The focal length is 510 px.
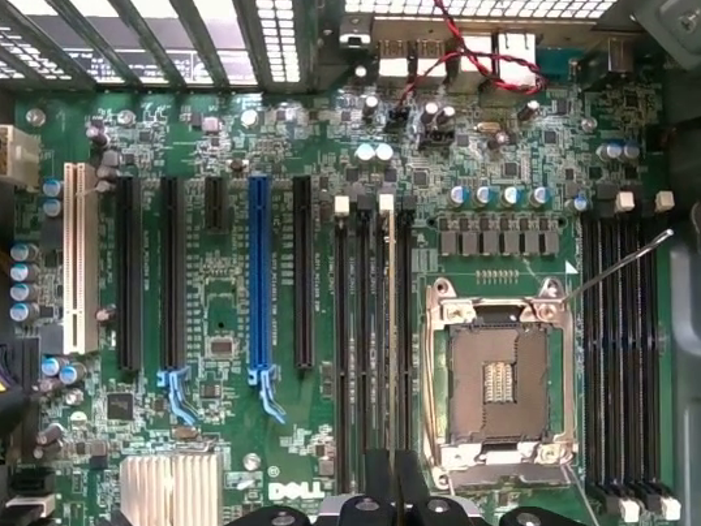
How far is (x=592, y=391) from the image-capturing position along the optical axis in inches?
9.91

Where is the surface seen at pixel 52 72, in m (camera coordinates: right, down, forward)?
(-0.132, -0.084, 0.227)

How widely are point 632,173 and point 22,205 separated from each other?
0.302 m

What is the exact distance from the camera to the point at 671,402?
0.258 m

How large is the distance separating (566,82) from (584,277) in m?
0.100

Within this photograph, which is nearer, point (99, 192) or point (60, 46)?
point (60, 46)

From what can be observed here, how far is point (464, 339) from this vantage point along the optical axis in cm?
25.2

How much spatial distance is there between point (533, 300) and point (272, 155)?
0.147m

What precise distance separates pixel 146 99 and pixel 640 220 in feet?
0.823

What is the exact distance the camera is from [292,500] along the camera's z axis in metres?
0.245

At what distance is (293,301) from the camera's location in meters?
0.249

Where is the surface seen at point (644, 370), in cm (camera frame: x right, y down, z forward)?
(14.8, 5.4, 25.5)

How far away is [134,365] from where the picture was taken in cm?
23.6

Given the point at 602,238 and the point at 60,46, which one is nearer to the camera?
the point at 60,46

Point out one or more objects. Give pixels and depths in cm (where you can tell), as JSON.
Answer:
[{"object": "CPU socket", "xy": [498, 391], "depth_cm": 25.3}, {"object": "ram", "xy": [390, 332]}]

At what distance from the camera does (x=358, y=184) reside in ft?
0.824

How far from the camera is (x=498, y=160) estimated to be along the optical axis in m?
0.259

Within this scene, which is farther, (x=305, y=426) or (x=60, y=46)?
(x=305, y=426)
